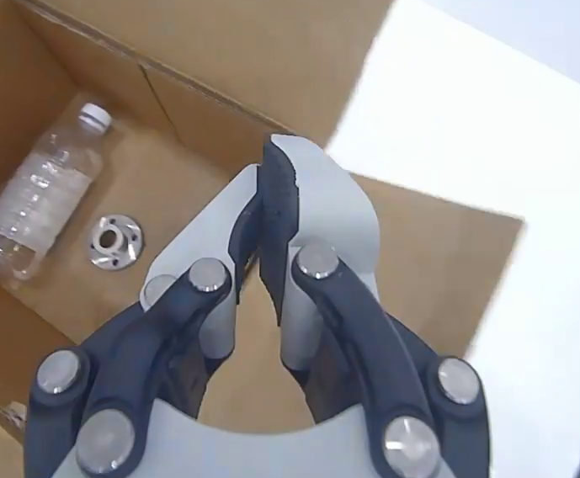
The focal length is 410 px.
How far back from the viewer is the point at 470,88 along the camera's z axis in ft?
1.46

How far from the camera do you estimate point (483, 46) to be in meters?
0.45

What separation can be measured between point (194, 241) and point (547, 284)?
0.42m

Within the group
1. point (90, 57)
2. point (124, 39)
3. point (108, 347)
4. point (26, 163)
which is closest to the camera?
point (108, 347)

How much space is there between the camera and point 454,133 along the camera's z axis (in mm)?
435

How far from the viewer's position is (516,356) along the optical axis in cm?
40.0

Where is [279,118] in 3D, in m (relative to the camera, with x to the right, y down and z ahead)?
(-0.010, -0.078, 0.259)

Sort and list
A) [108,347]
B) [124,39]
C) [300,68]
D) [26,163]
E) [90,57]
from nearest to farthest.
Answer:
[108,347] < [300,68] < [124,39] < [90,57] < [26,163]

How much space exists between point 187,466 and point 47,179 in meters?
0.38

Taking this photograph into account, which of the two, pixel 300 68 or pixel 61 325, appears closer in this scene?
pixel 300 68

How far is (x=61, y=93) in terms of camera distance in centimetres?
39.7

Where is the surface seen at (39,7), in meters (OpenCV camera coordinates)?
(-0.199, -0.178, 0.278)

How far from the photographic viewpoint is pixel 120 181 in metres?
0.42

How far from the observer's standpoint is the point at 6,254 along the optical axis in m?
0.37

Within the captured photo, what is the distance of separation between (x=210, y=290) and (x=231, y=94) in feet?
0.69

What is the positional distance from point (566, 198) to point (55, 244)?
0.53 meters

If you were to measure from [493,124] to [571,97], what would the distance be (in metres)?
0.10

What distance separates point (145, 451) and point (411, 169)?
1.333 feet

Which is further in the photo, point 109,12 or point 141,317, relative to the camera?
point 109,12

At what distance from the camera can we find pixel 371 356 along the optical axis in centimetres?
7.5

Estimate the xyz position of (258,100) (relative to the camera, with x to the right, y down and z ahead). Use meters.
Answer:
(-0.024, -0.090, 0.257)

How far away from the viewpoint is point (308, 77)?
232 millimetres
